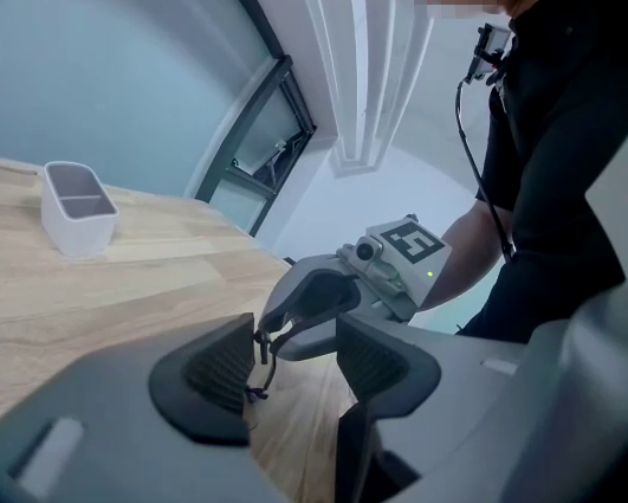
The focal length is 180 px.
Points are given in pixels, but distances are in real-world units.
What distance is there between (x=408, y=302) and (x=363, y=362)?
0.104 m

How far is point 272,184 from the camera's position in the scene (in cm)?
189.6

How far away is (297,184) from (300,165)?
0.225 meters

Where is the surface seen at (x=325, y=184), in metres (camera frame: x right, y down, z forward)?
(0.195, -1.033, 2.620)

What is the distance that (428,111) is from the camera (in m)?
2.314

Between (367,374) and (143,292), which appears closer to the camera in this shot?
(367,374)

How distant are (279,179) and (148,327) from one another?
1.959 m

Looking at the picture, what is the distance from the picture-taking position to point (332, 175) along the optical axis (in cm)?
265.5

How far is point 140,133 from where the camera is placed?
48.8cm

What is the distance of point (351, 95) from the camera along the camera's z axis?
124.1 cm

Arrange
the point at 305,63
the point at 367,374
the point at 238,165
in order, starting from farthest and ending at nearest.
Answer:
the point at 238,165 > the point at 305,63 > the point at 367,374

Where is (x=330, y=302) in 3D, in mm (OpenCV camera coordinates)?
(18, 53, 186)

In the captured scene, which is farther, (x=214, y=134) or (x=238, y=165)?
(x=238, y=165)

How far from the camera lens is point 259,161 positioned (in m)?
1.743

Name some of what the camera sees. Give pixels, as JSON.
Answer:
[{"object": "wooden table", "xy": [58, 309]}]

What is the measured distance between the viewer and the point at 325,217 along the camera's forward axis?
2785mm

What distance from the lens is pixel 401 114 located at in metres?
1.198

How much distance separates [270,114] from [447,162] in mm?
2842
